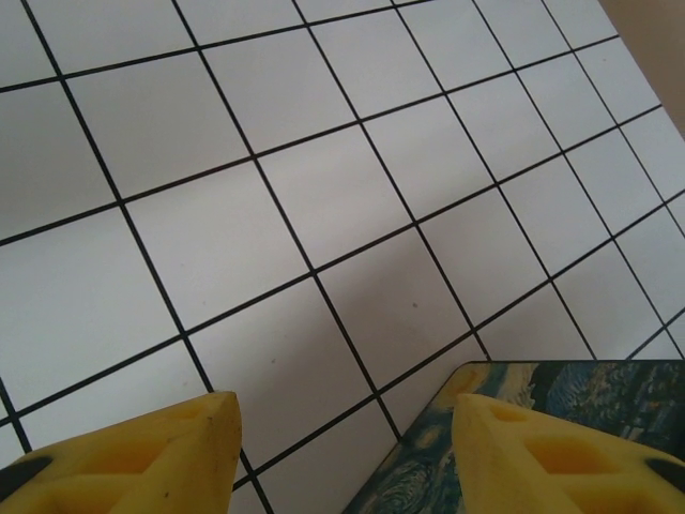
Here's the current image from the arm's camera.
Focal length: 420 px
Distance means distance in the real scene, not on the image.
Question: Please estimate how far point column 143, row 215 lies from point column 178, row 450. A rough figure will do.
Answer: Approx. 25 centimeters

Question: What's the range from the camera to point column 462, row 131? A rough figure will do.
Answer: Approx. 40 centimeters

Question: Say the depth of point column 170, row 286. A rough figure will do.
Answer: Approx. 28 centimeters

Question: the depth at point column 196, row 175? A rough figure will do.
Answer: Approx. 31 centimeters

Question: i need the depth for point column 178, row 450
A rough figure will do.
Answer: Approx. 7 centimeters

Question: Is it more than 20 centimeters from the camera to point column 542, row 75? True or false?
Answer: True

